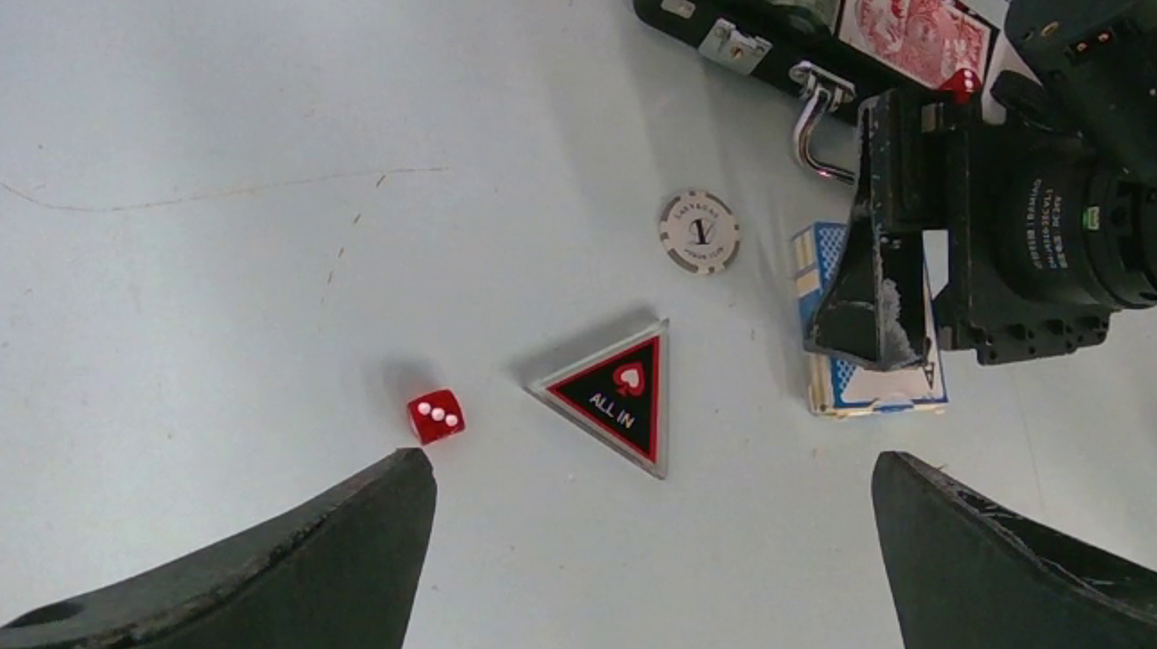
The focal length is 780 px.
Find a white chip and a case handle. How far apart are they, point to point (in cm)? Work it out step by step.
White chip: at (699, 222), depth ≈ 36.3 cm
Case handle: at (825, 87), depth ≈ 36.8 cm
Offset across the image ≈ 8.9 cm
Depth offset = 36.8 - 36.3 = 0.5 cm
Straight-line distance = sqrt(offset across the image^2 + depth offset^2) = sqrt(8.9^2 + 0.5^2) = 8.9 cm
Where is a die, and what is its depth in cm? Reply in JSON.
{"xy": [438, 423], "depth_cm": 29.1}
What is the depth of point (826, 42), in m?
0.36
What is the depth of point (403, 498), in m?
0.13
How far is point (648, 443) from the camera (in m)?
0.33
